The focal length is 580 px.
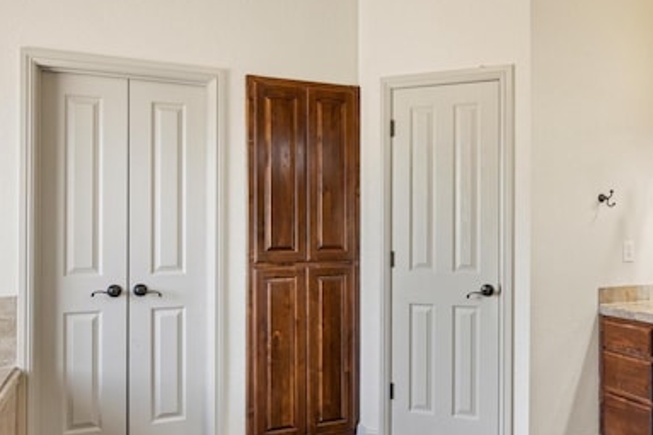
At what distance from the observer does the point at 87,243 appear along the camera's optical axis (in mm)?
3147

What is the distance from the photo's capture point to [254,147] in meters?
3.31

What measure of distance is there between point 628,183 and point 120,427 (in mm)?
3104

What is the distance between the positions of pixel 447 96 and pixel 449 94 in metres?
0.01

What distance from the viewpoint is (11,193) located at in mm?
2969

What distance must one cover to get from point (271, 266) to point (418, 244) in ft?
2.74

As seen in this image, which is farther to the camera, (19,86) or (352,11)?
(352,11)

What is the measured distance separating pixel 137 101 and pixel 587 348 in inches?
109

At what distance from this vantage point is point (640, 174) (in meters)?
3.24

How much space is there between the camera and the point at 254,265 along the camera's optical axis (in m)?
3.30

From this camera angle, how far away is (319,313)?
341cm

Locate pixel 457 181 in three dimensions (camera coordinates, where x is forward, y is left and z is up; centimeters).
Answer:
(318, -73, 20)

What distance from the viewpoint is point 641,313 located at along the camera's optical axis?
112 inches

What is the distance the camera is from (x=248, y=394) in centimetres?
328

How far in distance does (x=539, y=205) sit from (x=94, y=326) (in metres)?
2.40

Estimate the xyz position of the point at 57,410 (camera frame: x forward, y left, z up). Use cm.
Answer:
(309, 134, -97)

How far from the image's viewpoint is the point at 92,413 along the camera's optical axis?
10.3ft

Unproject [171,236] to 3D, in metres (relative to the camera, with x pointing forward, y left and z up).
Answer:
(3.28, 0.83, -0.10)

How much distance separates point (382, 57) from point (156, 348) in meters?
2.06
